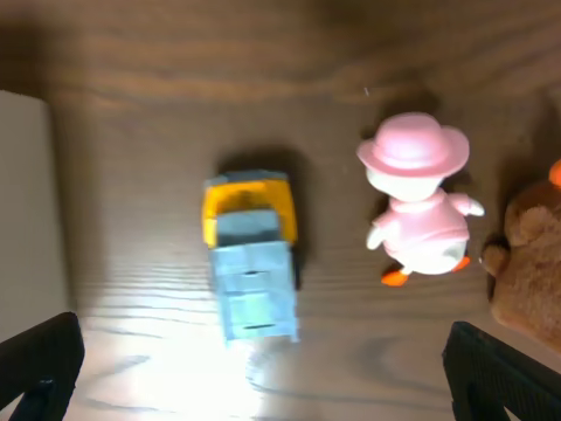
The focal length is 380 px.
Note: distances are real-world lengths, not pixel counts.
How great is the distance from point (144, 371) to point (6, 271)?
0.137 metres

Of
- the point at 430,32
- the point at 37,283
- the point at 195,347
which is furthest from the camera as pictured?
the point at 195,347

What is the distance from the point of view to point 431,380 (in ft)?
0.995

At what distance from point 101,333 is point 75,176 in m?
0.124

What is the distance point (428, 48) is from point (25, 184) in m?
0.281

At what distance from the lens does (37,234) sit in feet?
0.781

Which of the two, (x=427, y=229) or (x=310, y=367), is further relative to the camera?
(x=310, y=367)

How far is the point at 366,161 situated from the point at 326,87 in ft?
0.220

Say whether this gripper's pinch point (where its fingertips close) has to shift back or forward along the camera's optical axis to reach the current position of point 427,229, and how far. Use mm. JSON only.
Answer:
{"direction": "forward", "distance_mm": 146}

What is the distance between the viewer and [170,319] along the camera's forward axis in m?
0.289

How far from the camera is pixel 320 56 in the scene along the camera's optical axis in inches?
10.44

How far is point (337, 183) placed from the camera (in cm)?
27.8

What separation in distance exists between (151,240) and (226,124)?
102 mm

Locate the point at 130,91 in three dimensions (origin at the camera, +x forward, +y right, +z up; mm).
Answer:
(264, -107, 85)

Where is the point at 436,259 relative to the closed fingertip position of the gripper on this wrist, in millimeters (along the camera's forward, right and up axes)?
(146, 102, 4)

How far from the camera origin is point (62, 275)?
0.273 m

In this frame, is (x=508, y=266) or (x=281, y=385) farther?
(x=281, y=385)

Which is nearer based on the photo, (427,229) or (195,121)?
(427,229)

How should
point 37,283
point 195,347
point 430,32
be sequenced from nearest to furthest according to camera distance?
point 37,283 → point 430,32 → point 195,347

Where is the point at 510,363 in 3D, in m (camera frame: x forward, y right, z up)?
(0.074, 0.044, -0.029)

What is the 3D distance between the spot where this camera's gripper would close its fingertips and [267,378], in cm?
22.6

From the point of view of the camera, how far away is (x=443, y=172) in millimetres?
223

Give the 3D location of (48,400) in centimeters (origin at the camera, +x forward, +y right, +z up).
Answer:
(8.1, -5.1, -4.2)

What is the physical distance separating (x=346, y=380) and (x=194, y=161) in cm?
20.6

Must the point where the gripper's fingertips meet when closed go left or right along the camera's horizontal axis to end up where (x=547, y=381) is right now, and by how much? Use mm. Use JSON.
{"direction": "right", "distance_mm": 51}

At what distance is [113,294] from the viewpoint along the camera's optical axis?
0.284 metres

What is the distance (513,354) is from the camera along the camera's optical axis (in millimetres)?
76
